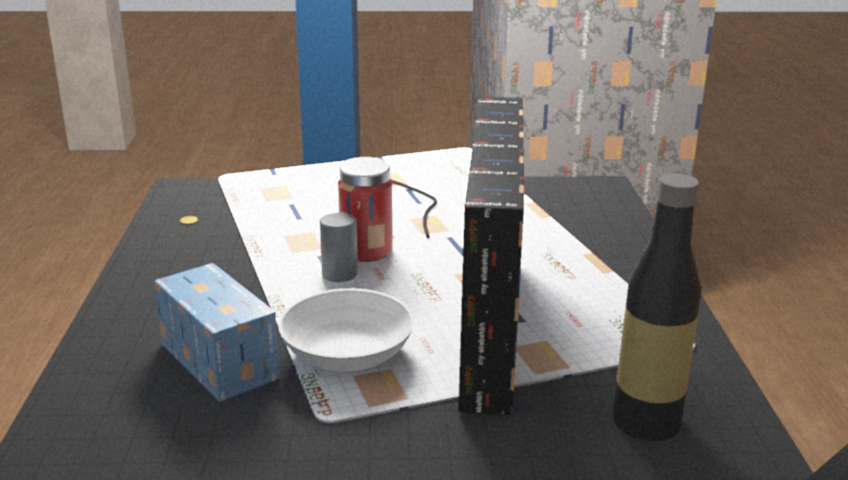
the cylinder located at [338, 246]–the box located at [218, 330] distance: 9 in
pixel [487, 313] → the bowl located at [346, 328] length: 8 in
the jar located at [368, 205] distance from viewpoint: 42 in
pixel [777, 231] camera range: 109 in
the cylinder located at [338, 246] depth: 41 in
